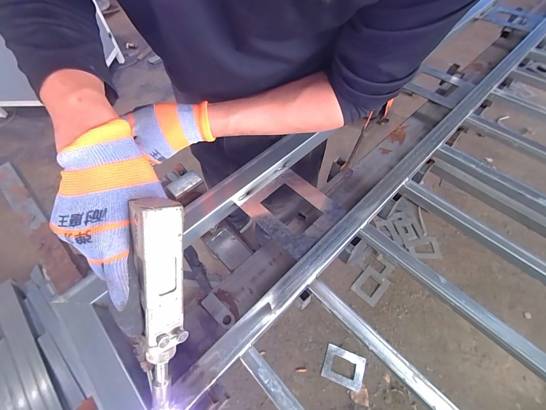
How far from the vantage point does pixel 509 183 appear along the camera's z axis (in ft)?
1.336

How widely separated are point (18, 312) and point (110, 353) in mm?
1182

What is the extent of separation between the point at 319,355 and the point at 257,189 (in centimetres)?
89.6

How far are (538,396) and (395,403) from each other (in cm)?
53.1

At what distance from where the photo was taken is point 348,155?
1593 mm

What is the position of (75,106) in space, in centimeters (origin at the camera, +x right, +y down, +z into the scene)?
(-17.5, -8.7, 22.8)

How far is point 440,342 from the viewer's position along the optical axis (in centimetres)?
107.2

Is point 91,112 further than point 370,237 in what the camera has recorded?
No

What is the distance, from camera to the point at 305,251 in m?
0.389

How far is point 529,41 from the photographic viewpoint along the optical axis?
2.120ft

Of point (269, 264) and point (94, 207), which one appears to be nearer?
point (94, 207)

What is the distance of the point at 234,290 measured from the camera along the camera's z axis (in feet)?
1.352

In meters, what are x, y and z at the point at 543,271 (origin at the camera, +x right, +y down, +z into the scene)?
(0.376, 0.093, 0.360)

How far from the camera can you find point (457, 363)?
3.408ft

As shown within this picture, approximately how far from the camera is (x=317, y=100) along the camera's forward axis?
1.162 feet

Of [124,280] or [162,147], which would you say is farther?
[162,147]

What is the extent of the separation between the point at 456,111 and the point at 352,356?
0.933m

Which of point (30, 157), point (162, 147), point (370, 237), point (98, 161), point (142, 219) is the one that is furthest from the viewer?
point (30, 157)

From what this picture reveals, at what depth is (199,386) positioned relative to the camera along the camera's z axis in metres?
0.290

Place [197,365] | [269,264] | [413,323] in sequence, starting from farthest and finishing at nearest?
[413,323]
[269,264]
[197,365]

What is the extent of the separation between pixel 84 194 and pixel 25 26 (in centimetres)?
17.2

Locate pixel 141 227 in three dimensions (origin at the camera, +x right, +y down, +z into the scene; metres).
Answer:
(-0.105, 0.018, 0.205)

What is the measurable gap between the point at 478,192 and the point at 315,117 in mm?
522
